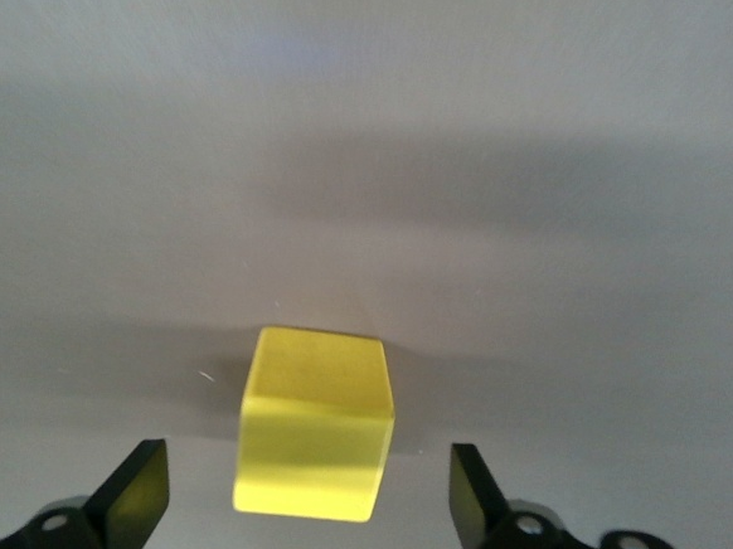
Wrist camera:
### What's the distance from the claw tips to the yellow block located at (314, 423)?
1.6cm

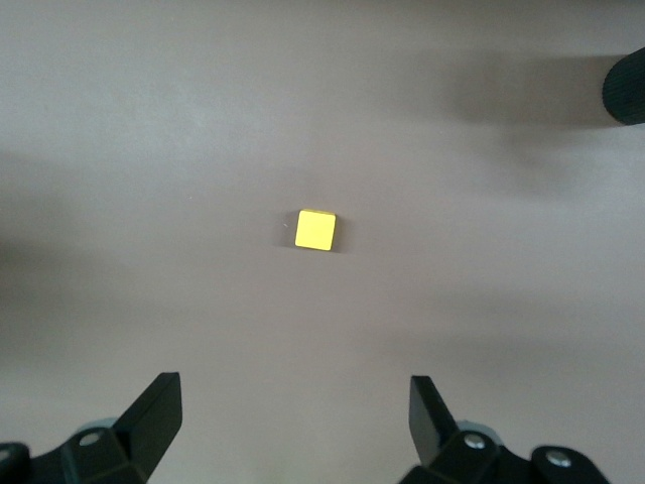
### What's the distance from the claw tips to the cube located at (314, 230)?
38.3cm

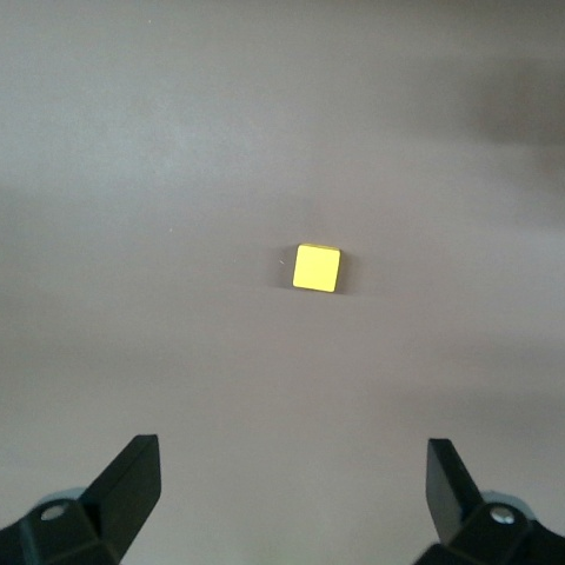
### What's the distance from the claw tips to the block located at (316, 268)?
38.3cm

